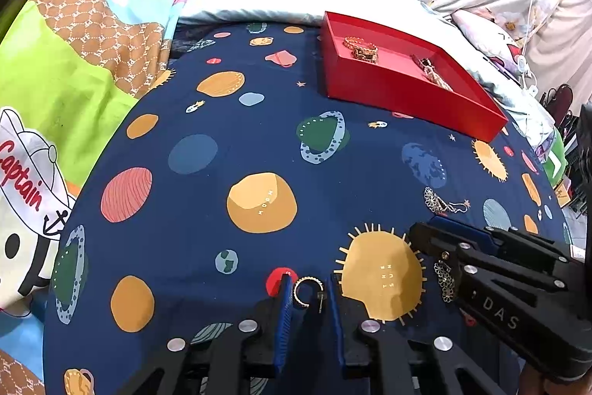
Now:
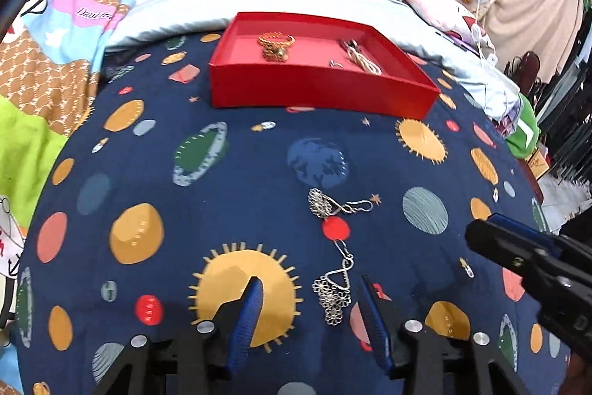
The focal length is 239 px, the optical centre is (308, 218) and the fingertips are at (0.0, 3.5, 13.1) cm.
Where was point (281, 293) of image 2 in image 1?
[413, 272]
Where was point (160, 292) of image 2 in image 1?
[297, 266]
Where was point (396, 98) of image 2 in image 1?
[475, 120]
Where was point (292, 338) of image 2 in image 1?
[419, 313]
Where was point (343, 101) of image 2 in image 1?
[433, 115]
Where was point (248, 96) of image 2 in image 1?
[362, 93]
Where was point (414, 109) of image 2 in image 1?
[483, 132]
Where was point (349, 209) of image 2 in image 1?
[452, 209]
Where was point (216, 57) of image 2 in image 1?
[330, 49]
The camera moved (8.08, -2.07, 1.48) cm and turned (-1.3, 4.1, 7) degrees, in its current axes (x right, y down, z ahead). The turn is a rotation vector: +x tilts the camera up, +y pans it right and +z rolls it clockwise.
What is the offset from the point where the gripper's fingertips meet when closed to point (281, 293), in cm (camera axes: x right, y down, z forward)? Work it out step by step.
Same point in image 1: (413, 272)
Lens distortion: too large to triangulate
Depth by eye ~ 14.1 cm
Right of the camera ~ -1.7 cm
Down from the camera ~ 4.6 cm
From the fingertips = (right, down, depth) - fingertips = (-1.7, 4.6, 14.1) - (0.0, 3.5, 13.1) = (-1.7, 1.1, 1.0) cm
If I closed now, would that point be between the fingertips? maybe
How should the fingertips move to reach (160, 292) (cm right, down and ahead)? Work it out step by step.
Same point in image 1: (297, 266)
Lens distortion: too large to triangulate
Depth by eye ~ 12.5 cm
Right of the camera ~ -9.4 cm
Down from the camera ~ 4.7 cm
From the fingertips = (right, down, depth) - fingertips = (-9.4, 4.7, 12.5) - (0.0, 3.5, 13.1) = (-9.4, 1.2, -0.6) cm
If I closed now, would that point be between the fingertips? no
